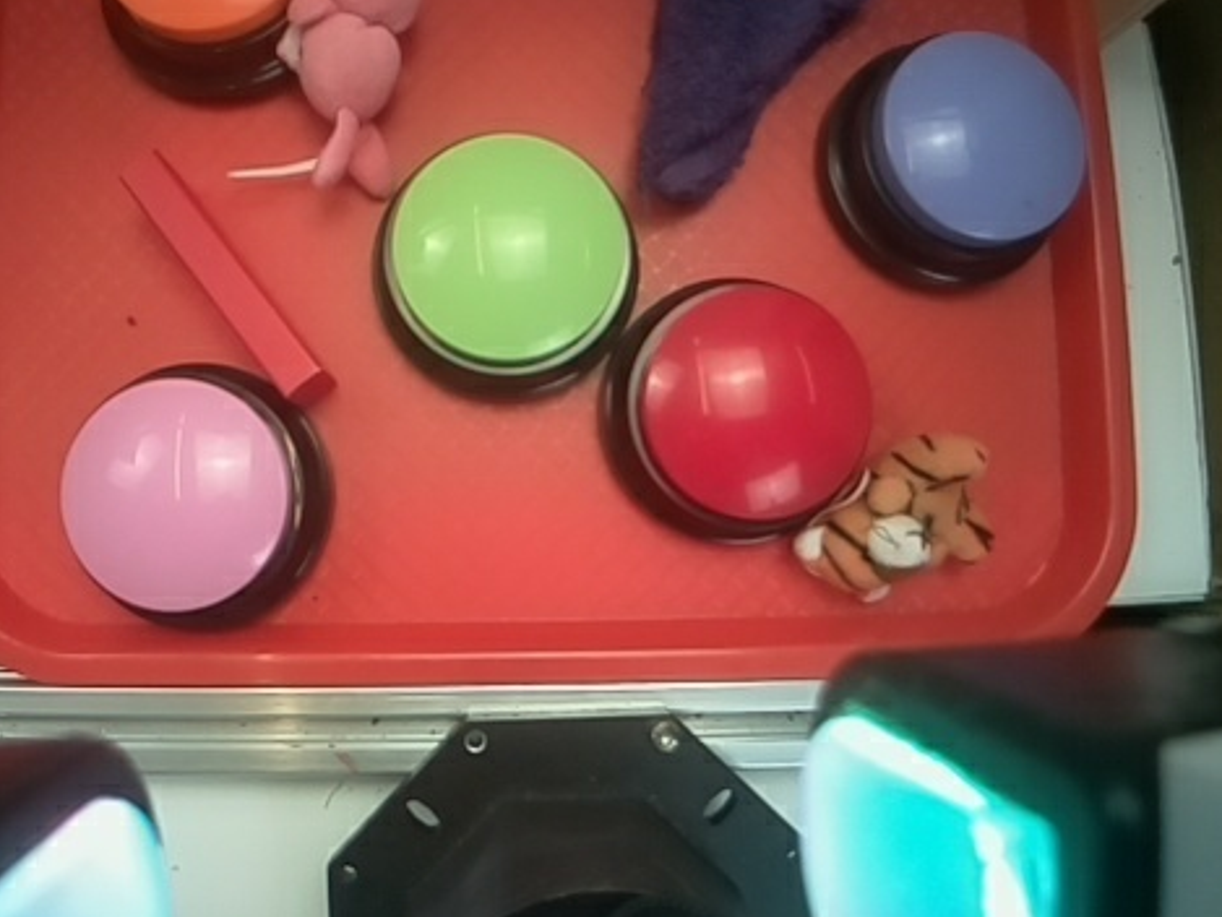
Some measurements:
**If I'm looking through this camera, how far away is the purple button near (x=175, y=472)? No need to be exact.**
It's about 26 centimetres away.

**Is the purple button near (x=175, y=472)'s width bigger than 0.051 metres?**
Yep

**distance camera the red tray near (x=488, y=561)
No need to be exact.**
It's about 29 centimetres away.

